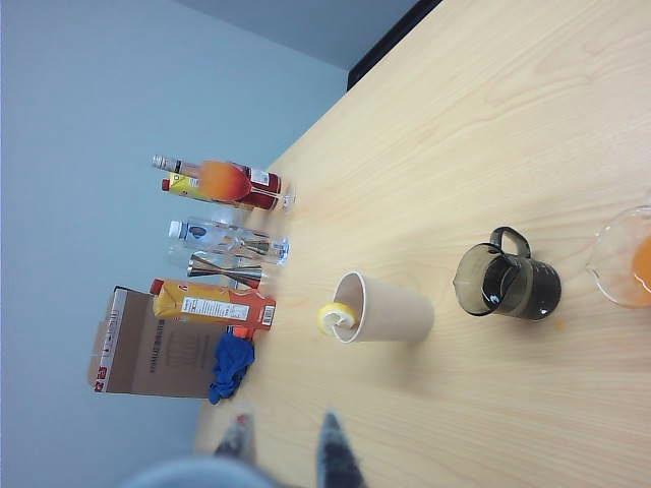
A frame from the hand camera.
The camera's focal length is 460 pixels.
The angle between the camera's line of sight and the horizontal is 24°.
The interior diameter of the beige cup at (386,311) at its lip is 0.066 m.
